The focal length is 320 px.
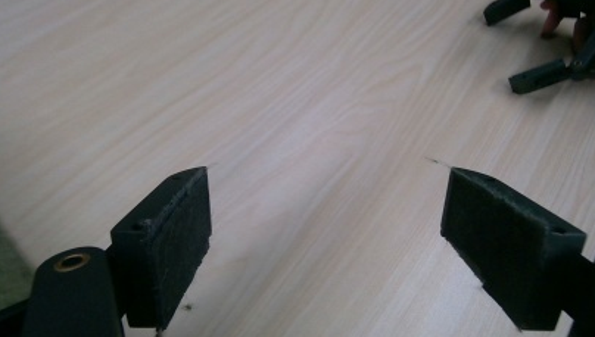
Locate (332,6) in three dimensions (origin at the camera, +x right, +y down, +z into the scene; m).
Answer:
(0.037, -0.172, 0.337)

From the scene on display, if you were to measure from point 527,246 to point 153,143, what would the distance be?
9.52 inches

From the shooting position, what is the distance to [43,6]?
30.4 centimetres

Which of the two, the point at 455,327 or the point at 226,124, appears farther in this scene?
the point at 226,124

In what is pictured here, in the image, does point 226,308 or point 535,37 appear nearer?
point 226,308

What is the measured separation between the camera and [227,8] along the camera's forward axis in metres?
0.32

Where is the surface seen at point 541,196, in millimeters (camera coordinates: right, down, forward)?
(196, 22, 253)

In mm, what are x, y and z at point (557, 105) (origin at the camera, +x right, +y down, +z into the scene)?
(248, -60, 301)

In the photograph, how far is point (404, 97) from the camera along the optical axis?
0.29m

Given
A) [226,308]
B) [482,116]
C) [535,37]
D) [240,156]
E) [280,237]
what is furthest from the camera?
[535,37]

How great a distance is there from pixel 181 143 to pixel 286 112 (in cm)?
8.7

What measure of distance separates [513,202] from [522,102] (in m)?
0.29

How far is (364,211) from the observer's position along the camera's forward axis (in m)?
0.23

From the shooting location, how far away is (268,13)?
324 mm

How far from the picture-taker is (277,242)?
219 mm

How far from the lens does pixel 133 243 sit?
0.06 metres

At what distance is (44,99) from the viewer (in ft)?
0.84

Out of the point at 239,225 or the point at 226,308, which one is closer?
the point at 226,308

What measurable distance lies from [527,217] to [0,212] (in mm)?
288

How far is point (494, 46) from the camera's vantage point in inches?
13.07

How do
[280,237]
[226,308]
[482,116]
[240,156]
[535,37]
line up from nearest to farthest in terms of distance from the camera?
1. [226,308]
2. [280,237]
3. [240,156]
4. [482,116]
5. [535,37]

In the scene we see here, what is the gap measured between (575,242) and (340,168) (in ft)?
0.62

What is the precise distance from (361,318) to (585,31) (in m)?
0.34
